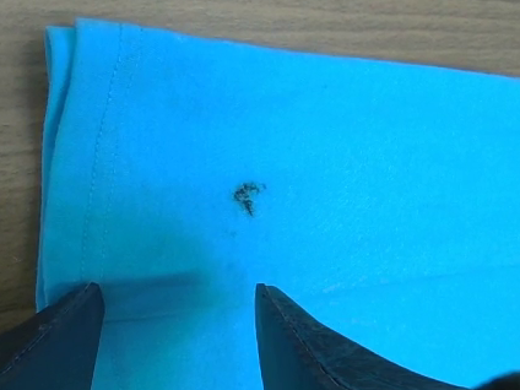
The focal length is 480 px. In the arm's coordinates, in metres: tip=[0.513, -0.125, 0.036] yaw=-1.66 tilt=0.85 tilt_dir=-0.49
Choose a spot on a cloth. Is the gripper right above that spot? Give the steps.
Cloth: at (406, 198)
Where the gripper would land: (163, 285)
Error right in the picture ≈ 0.108 m
Error up in the picture ≈ 0.027 m
Picture right, in the arm's axes = (cos(yaw), sin(yaw)) = (cos(-1.66), sin(-1.66)) = (-0.089, -0.996)
Picture up, in the arm's axes = (-sin(yaw), cos(yaw)) = (0.996, -0.089)
Move = error right × picture right + error up × picture up = 0.108 × (-0.089, -0.996) + 0.027 × (0.996, -0.089) = (0.017, -0.110) m
New position = tip + move = (0.513, -0.125) + (0.017, -0.110) = (0.530, -0.235) m
Distance to move = √(0.017² + (-0.110)²) = 0.111 m
Lined up (within 0.02 m)? 0.111 ≥ 0.02, so no
